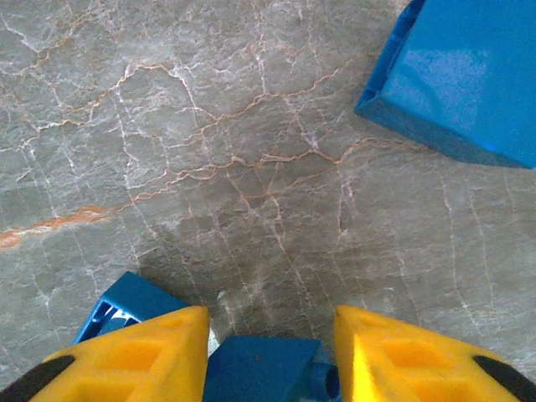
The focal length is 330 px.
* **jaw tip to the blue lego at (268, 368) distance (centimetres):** 1.3
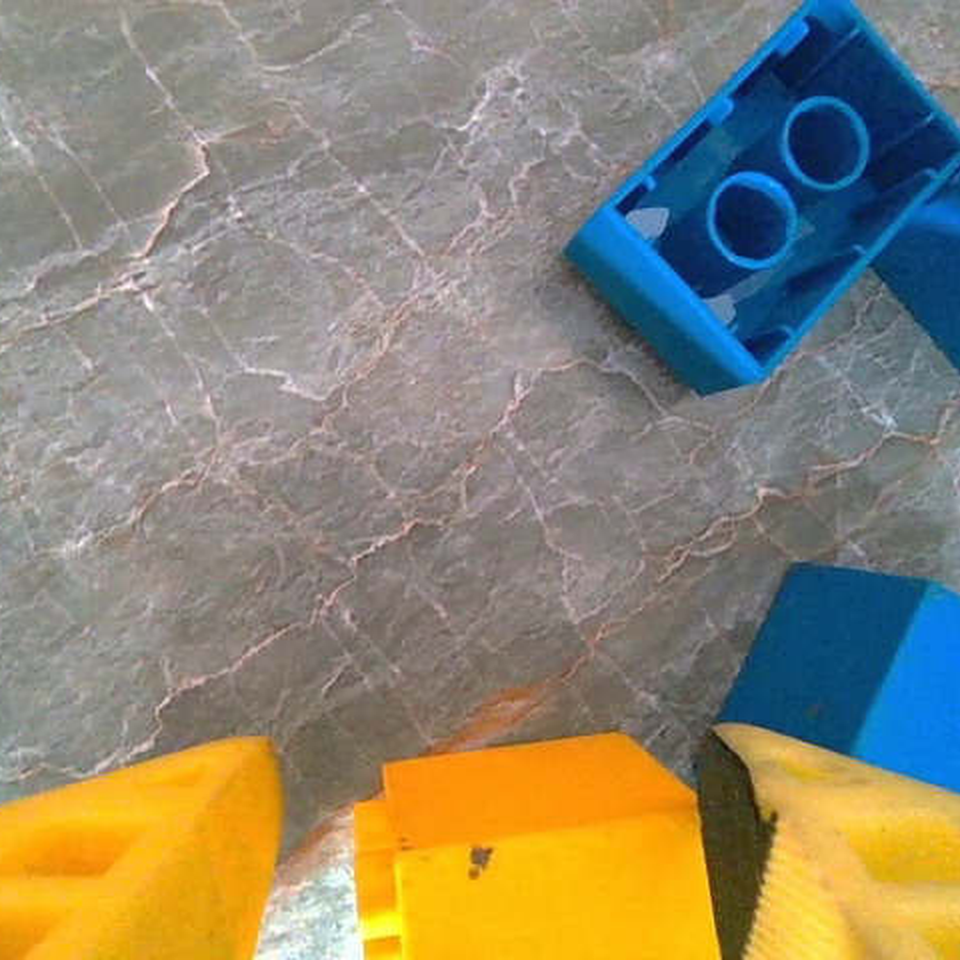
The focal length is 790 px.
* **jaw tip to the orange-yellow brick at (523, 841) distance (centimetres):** 0.9
